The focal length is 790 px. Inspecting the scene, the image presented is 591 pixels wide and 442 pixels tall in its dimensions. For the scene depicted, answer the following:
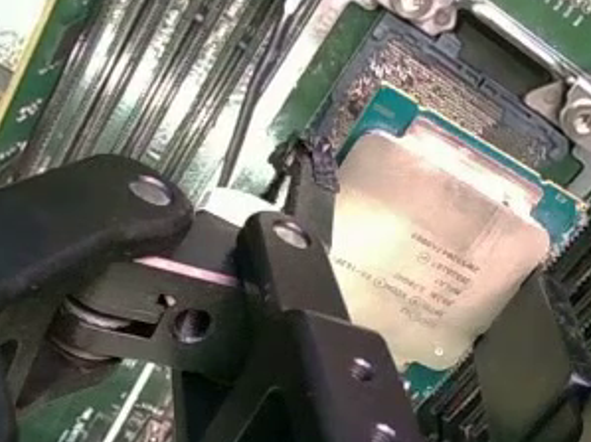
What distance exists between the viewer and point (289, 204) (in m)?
0.13

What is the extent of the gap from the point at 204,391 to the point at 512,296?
0.07 metres

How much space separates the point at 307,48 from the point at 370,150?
0.133 feet

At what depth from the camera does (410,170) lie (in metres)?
0.14

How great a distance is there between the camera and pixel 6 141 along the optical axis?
164 millimetres

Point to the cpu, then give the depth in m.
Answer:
(433, 241), 0.150 m

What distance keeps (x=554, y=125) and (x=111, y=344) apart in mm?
116

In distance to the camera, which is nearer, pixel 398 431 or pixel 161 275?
pixel 398 431

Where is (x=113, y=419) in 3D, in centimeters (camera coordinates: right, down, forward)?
(-5.2, 5.7, 22.6)

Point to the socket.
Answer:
(423,95)

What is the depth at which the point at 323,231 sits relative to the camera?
0.13 m

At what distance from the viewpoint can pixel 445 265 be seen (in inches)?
5.98

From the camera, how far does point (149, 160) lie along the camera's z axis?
0.614 feet

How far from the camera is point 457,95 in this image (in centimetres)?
17.4

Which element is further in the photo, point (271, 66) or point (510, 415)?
point (271, 66)

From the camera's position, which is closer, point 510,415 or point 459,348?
point 510,415

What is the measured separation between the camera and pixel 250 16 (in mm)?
172

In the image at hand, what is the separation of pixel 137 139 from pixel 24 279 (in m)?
0.10

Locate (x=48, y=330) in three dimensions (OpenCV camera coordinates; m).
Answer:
(-0.032, 0.014, 0.104)
